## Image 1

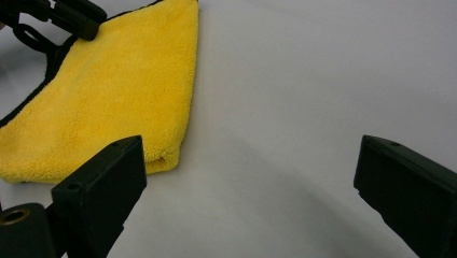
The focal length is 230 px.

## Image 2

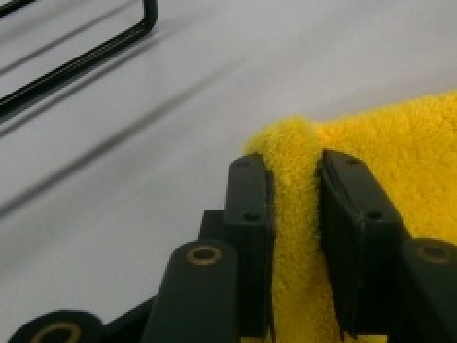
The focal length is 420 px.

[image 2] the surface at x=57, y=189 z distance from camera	113 millimetres.
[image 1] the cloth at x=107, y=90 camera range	193 millimetres.
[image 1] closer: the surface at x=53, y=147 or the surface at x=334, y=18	The surface at x=53, y=147.
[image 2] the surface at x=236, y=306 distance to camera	58 millimetres.
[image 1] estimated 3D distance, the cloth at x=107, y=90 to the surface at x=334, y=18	211 millimetres.
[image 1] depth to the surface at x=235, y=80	196 millimetres.
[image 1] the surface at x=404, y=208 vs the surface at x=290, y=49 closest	The surface at x=404, y=208.
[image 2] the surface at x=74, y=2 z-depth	137 millimetres.
